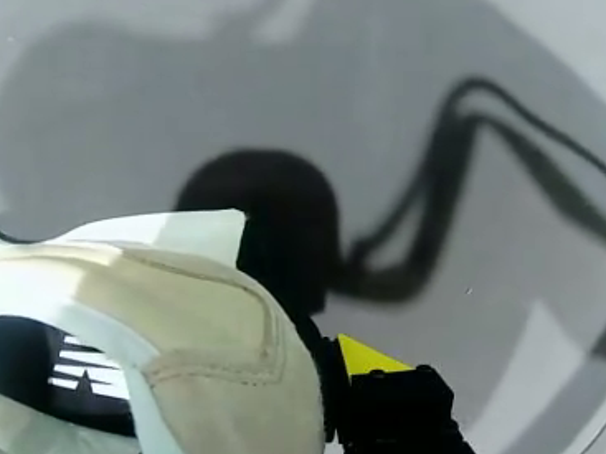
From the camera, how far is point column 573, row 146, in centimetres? about 17.5 cm
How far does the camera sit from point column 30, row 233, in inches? about 5.1 in
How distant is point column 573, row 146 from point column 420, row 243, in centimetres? about 13.6 cm
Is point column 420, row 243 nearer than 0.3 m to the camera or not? yes
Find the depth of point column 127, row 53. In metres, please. about 0.130 m
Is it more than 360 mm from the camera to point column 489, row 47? no
